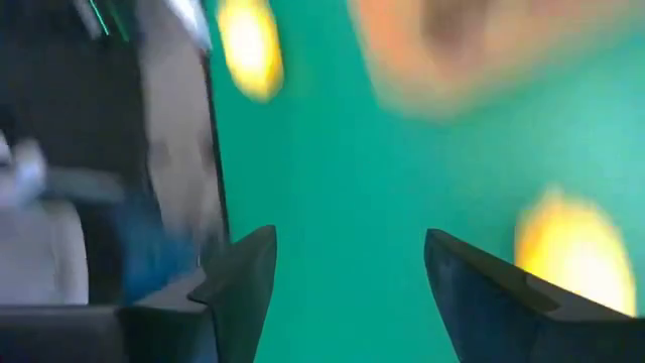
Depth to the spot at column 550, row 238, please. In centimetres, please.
about 17.3 cm

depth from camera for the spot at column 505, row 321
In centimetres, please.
about 6.7 cm

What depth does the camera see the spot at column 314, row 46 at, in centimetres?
about 31.1 cm

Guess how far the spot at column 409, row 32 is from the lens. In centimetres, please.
about 25.7 cm

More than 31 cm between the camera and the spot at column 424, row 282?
nope

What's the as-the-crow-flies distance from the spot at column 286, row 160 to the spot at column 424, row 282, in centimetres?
about 16.7 cm

